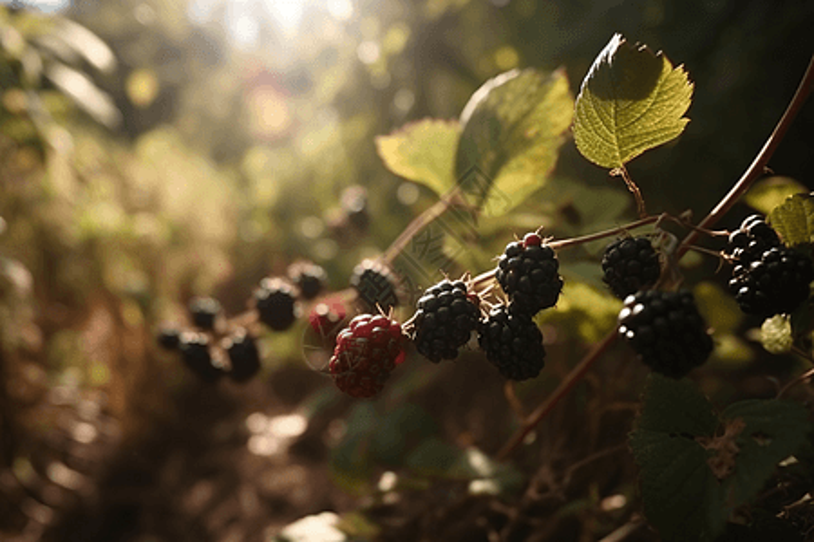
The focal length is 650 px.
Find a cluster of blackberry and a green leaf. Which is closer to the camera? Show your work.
Cluster of blackberry: pixel (236, 340), depth ~ 24.1 cm
Green leaf: pixel (512, 138), depth ~ 21.1 cm
Compare the depths: 21.1 < 24.1
Closer: green leaf
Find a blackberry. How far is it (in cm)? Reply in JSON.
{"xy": [666, 331], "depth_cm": 13.3}
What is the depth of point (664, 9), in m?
0.29
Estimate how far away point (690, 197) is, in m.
0.29
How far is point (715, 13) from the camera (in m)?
0.28
